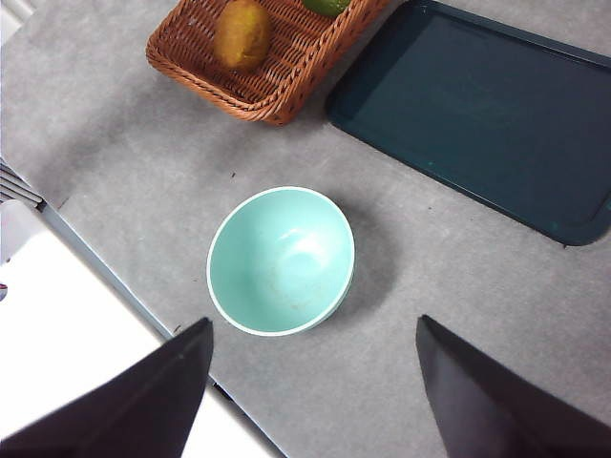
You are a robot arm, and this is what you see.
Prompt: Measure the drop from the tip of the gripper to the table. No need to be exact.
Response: 23 cm

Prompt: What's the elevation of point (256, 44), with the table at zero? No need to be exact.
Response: 5 cm

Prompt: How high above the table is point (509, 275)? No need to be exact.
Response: 0 cm

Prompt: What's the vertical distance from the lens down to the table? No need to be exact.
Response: 35 cm

